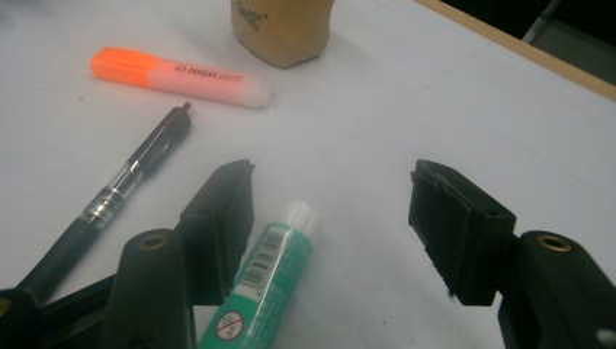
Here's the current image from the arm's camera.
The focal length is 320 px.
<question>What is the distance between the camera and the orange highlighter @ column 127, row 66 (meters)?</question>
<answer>0.209 meters</answer>
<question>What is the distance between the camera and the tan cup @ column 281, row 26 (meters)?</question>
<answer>0.228 meters</answer>
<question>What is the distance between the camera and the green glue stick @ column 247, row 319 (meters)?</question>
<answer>0.110 meters</answer>
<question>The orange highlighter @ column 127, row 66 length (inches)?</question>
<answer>4.7 inches</answer>
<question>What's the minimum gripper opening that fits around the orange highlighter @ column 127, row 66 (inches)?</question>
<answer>0.8 inches</answer>
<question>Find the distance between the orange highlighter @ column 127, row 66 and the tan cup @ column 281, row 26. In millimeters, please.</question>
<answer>108 millimeters</answer>
